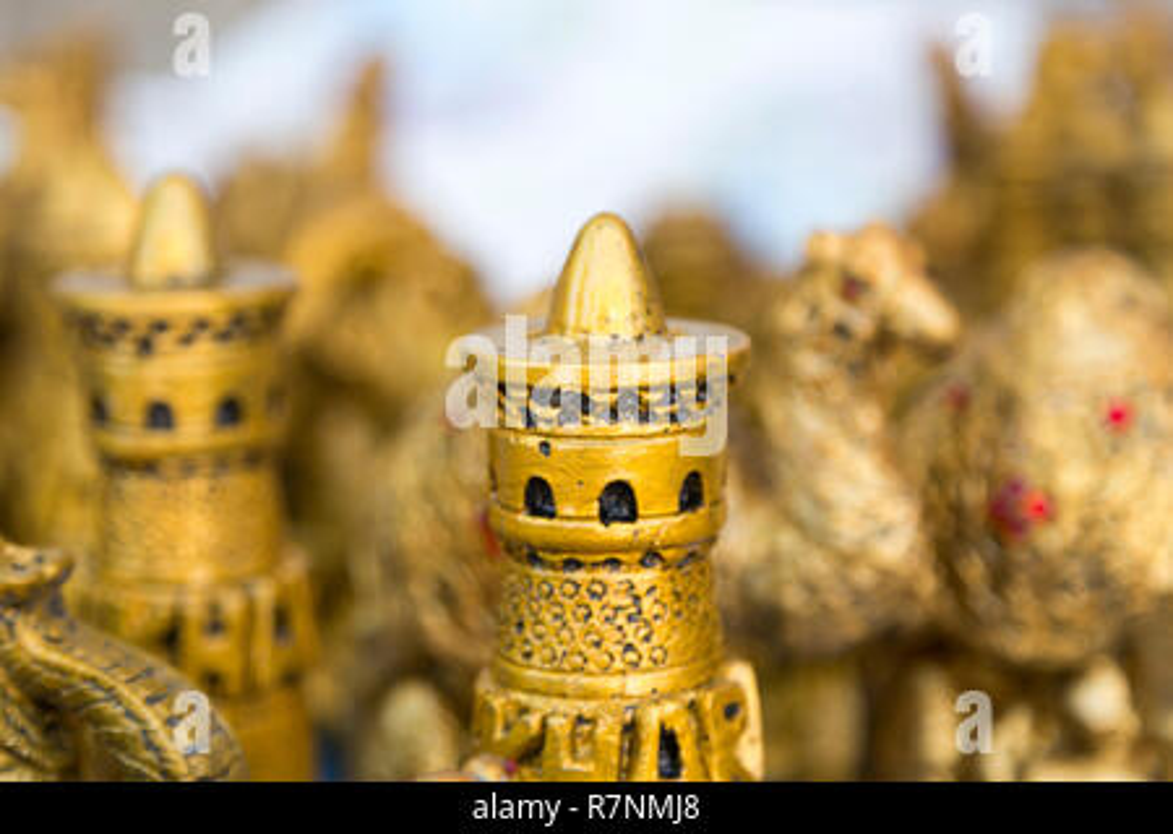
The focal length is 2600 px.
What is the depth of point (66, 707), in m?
0.267
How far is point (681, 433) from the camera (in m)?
0.254
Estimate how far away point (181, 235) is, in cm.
31.5
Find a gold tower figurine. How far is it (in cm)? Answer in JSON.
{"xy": [194, 473], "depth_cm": 31.5}
